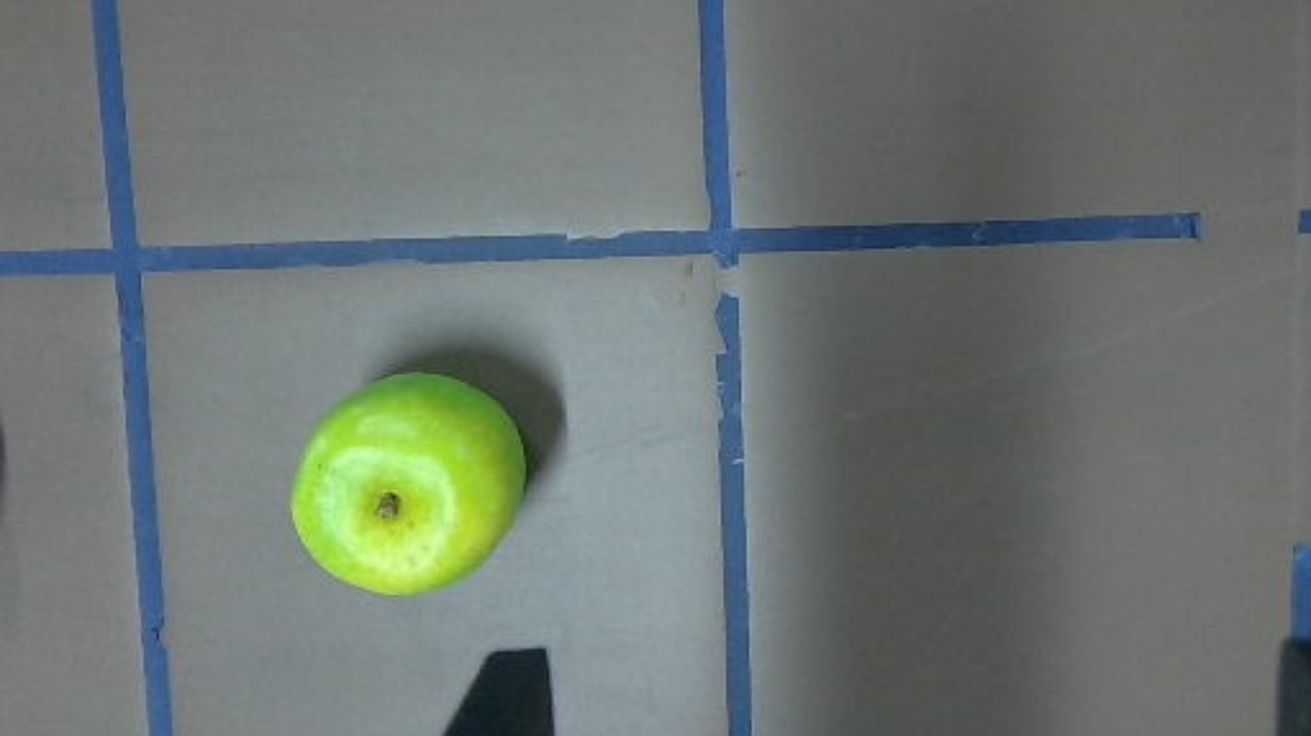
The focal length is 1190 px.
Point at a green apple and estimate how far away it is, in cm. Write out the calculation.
Position in the image: (411, 470)
Opposite edges: (370, 588), (448, 379)
Span in pixels = √((448 - 370)² + (588 - 379)²) = 223 px
True span ≈ 7.8 cm
Depth = focal length · true span / span in pixels = 1190 · 7.8 / 223 = 41.6 cm
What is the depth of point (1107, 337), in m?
0.491
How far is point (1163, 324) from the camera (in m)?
0.491
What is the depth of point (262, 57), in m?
0.469
